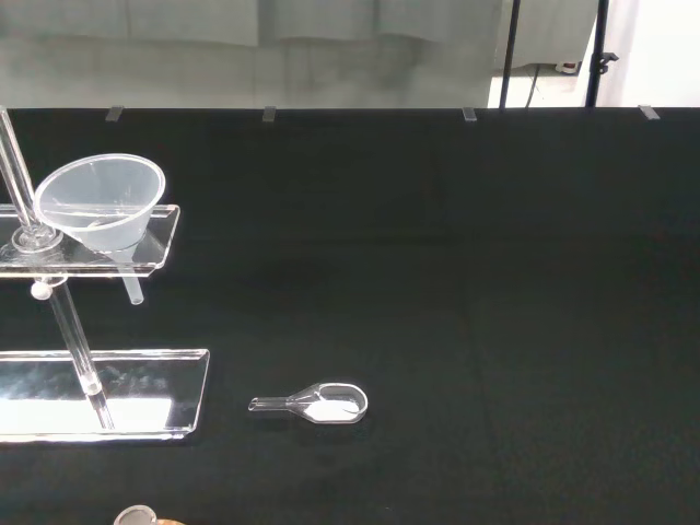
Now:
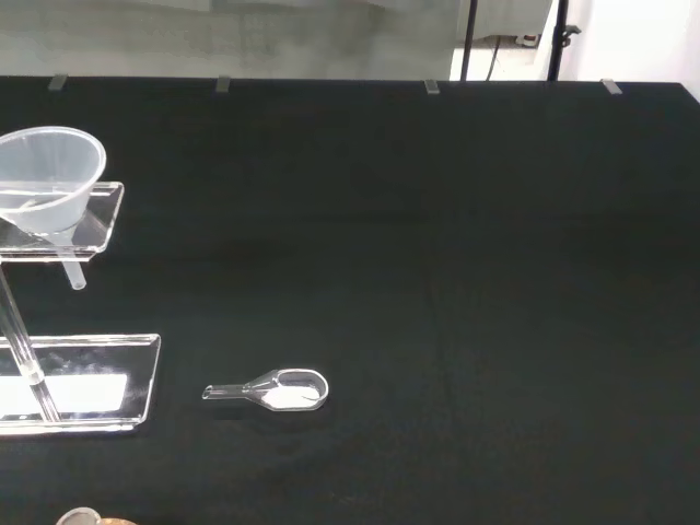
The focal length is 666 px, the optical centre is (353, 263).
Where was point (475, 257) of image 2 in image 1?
[511, 278]
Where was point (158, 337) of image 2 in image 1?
[207, 352]
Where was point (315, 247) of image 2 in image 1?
[355, 268]
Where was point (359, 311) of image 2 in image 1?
[397, 329]
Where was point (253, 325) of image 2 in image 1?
[296, 341]
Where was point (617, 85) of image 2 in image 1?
[655, 111]
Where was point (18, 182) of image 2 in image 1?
[85, 204]
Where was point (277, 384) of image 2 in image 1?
[319, 397]
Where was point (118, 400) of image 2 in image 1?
[170, 411]
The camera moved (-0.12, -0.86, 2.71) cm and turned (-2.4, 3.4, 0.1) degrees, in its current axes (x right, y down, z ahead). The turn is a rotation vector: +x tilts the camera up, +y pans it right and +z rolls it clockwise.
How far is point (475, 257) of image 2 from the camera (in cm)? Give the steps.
Same point in image 1: (511, 278)
Lens distortion: small
Corrected for the turn = (511, 278) rotated by (2.4, -3.4, -0.1) degrees = (470, 250)
Disparity in y = 250 - 257 = -7 px, too small to triangulate
Depth: about 73.2 cm
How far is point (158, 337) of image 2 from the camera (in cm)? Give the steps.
Same point in image 1: (207, 352)
Lens distortion: small
Corrected for the turn = (207, 352) rotated by (2.4, -3.4, -0.1) degrees = (166, 325)
Disparity in y = 325 - 337 = -12 px
Pixels from centre = 325 - 263 = 62 px
Depth = (focal length * move down - pixels from centre * move ahead) / disparity = (666 * (-0.86) - 62 * 2.71) / (-12) = (-572.76 - 168.02) / (-12) = -740.78 / (-12) = 61.7 cm
